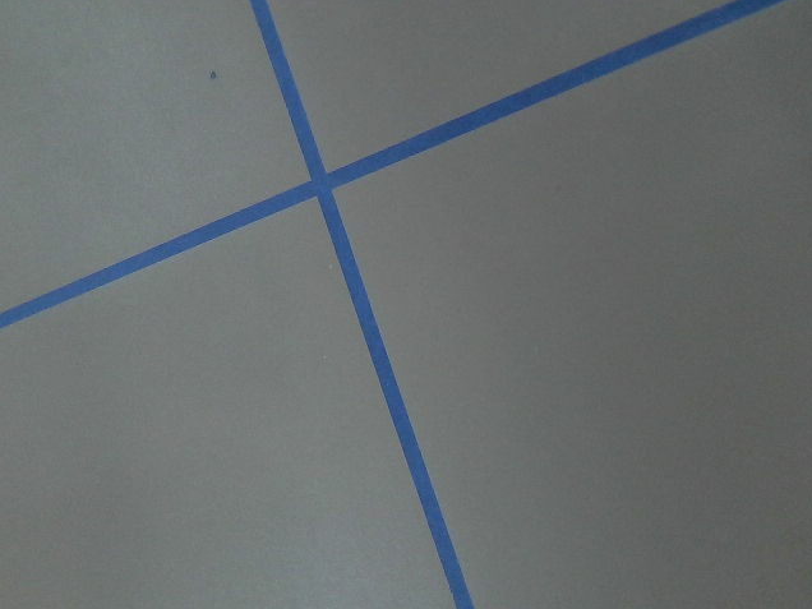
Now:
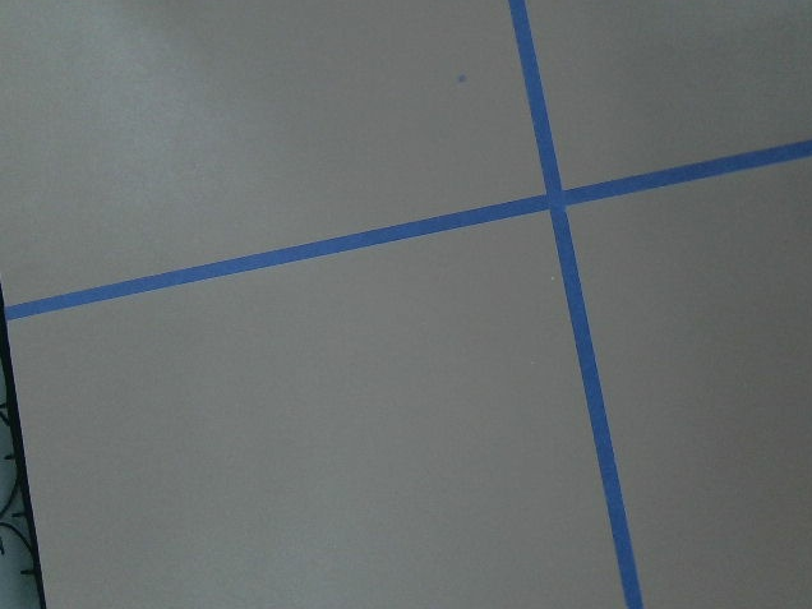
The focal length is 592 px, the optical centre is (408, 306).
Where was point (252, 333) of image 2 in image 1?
[67, 366]
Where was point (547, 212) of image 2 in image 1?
[314, 199]
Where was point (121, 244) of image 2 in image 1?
out of view
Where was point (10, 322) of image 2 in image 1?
out of view
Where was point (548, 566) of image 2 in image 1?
[370, 560]
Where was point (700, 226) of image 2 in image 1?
[466, 187]
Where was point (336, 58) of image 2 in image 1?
[96, 79]
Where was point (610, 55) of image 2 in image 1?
[351, 22]
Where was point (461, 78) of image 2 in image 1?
[212, 76]
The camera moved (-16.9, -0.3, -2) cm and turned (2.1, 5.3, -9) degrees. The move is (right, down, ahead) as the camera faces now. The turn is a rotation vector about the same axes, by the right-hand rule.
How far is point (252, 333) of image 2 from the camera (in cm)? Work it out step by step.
Match in image 1: (67, 366)
Lens distortion: small
Without the rotation = (67, 366) rotated by (-2.1, -5.3, 9) degrees = (-19, 330)
Disparity in x = -19 - 252 = -271 px
Pixels from centre = -19 - 408 = -427 px
Depth = (focal length * move right - pixels from centre * move ahead) / disparity = (592 * (-16.9) - (-427) * (-2)) / (-271) = (-10004.8 - 854) / (-271) = -10858.8 / (-271) = 40.1 cm
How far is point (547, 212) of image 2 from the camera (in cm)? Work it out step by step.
Match in image 1: (314, 199)
Lens distortion: small
Without the rotation = (314, 199) rotated by (-2.1, -5.3, 9) degrees = (274, 202)
Disparity in x = 274 - 547 = -273 px
Pixels from centre = 274 - 408 = -134 px
Depth = (focal length * move right - pixels from centre * move ahead) / disparity = (592 * (-16.9) - (-134) * (-2)) / (-273) = (-10004.8 - 268) / (-273) = -10272.8 / (-273) = 37.6 cm
